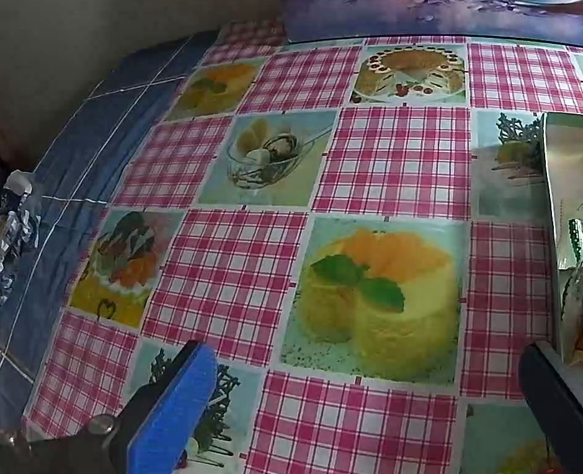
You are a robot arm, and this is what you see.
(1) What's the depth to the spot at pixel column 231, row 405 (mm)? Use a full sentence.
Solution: The distance between the lens and the spot at pixel column 231, row 405 is 239 mm.
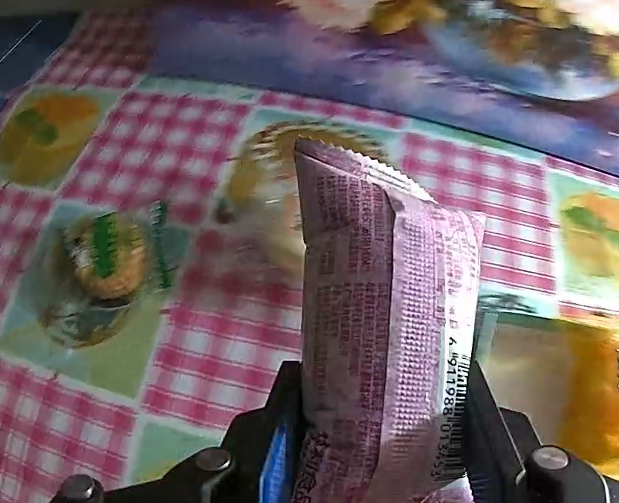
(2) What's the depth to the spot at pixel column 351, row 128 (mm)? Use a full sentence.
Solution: The distance between the lens and the spot at pixel column 351, row 128 is 351 mm.
